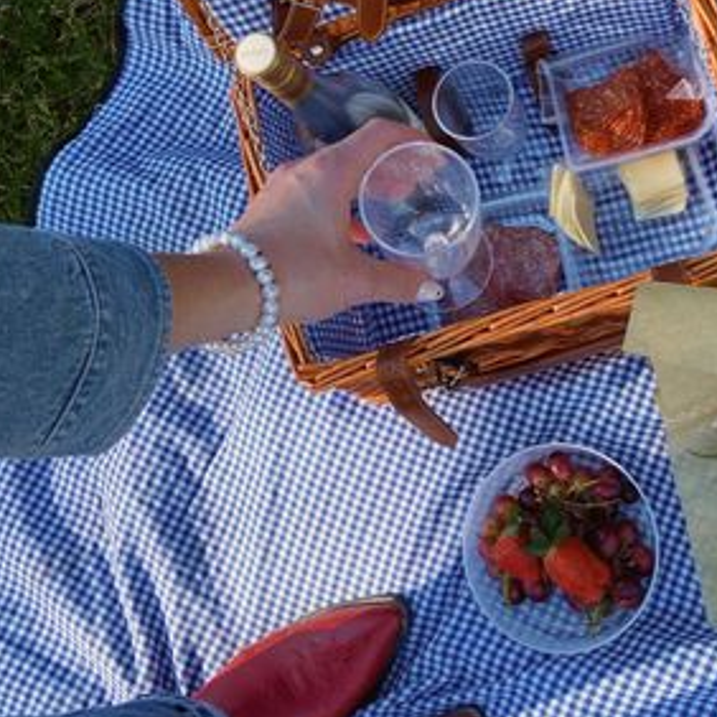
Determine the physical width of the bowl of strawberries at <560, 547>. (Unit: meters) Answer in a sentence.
In reality, the bowl of strawberries at <560, 547> is 0.15m wide.
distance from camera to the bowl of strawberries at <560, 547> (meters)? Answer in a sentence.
In this image, the depth of the bowl of strawberries at <560, 547> is roughly 1.52m.
